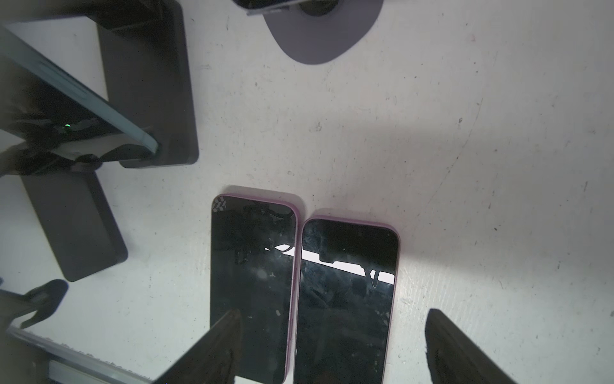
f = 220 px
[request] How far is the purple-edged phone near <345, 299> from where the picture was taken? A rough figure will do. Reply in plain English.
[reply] In this image, the depth of the purple-edged phone near <345, 299> is roughly 6 inches.
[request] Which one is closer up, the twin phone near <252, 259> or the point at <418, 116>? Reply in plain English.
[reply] Depth-wise, of the twin phone near <252, 259> and the point at <418, 116>, the nearer is the point at <418, 116>.
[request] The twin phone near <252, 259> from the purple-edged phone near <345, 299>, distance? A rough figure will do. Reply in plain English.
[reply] Measured point to point, the twin phone near <252, 259> and the purple-edged phone near <345, 299> are 3 inches apart.
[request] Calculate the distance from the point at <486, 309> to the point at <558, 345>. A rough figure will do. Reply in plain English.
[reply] The direct distance between the point at <486, 309> and the point at <558, 345> works out to 2 inches.
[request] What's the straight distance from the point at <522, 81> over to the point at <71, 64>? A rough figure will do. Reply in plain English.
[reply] The estimated distance from the point at <71, 64> to the point at <522, 81> is 13 inches.
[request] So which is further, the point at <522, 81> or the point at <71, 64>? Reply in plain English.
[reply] Given the point at <522, 81> and the point at <71, 64>, the farther one from the lens is the point at <71, 64>.
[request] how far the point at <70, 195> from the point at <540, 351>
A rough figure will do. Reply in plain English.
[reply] From the point at <70, 195> to the point at <540, 351> it is 15 inches.
